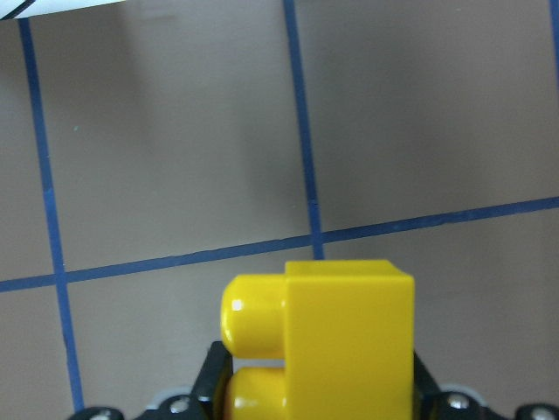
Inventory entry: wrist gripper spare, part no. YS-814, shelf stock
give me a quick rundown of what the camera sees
A plain grayish surface is marked with crossing blue lines. Bright yellow gripper parts with dark hardware around them come in from the bottom edge. Part of a white item with a dark edge shows at the top left.
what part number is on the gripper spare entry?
The part number is YS-814.
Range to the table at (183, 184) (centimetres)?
37.4 centimeters
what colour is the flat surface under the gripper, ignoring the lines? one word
Gray
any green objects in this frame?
No, nothing green is visible.
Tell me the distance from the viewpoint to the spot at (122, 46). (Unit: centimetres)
37.3 centimeters
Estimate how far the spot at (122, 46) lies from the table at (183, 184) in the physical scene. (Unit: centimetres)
13.8 centimeters
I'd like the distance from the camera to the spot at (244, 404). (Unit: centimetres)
12.2 centimeters
